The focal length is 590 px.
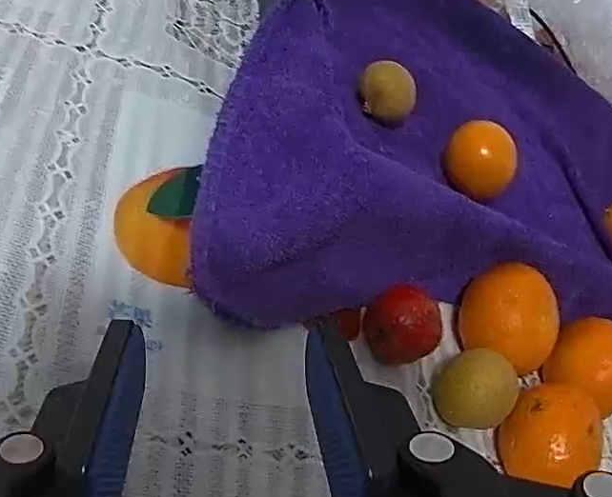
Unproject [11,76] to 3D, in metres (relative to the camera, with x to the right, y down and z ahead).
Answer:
(-0.086, -0.050, 0.152)

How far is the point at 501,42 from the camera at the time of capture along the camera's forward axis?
0.367 meters

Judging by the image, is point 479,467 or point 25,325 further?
point 25,325

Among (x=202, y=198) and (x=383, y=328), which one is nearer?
(x=202, y=198)

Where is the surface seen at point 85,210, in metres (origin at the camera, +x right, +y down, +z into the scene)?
(-0.057, -0.009, 0.146)

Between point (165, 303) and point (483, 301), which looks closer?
point (165, 303)

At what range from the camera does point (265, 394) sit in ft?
0.490

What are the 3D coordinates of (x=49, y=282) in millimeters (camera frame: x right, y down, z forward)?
(-60, 9, 129)

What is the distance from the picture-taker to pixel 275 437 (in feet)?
0.473

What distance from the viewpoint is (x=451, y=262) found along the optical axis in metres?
0.193

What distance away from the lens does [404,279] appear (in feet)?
0.611

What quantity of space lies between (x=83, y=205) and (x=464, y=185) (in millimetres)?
162

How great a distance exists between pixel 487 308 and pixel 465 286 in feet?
0.054

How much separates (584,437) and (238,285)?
0.410 ft

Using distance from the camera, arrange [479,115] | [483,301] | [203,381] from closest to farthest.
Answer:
[203,381] → [483,301] → [479,115]

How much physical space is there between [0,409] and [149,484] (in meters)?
0.036

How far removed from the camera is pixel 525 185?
304mm

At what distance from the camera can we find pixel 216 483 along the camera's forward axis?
0.421ft

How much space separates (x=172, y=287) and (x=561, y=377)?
155mm

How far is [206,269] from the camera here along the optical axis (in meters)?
0.143

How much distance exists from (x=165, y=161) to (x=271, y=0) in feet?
0.373

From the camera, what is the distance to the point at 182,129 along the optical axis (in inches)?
7.11

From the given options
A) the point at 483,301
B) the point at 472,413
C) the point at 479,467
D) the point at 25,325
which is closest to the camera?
the point at 479,467
